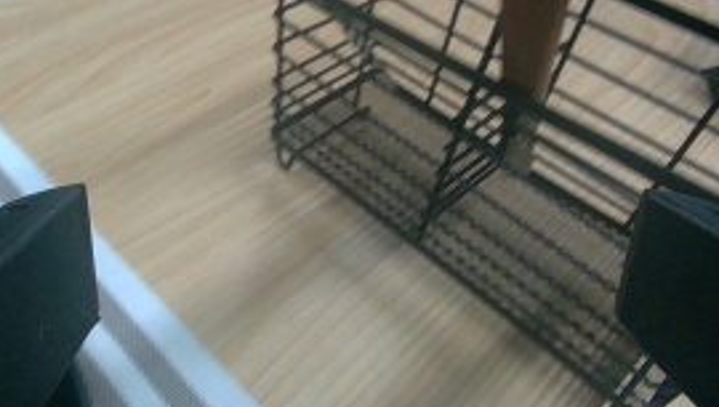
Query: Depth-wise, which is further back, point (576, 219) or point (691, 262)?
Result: Point (576, 219).
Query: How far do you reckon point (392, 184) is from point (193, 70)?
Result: 15.4 centimetres.
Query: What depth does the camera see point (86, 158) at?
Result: 30.3 centimetres.
